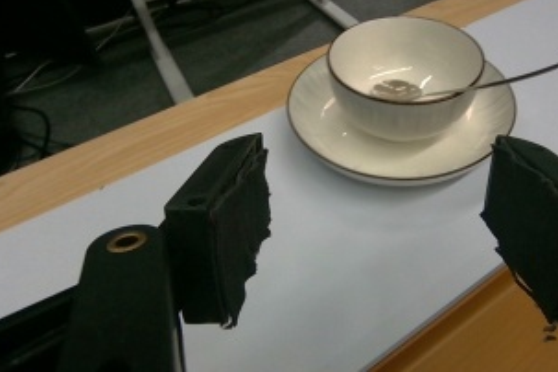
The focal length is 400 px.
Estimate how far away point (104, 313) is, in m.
0.05
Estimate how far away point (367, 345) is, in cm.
22.3
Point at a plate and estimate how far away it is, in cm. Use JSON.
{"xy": [376, 161], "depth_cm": 31.1}
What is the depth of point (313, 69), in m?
0.36
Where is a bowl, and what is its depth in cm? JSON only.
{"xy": [409, 48], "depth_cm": 33.6}
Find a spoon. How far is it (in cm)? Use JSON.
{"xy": [402, 87], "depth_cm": 33.4}
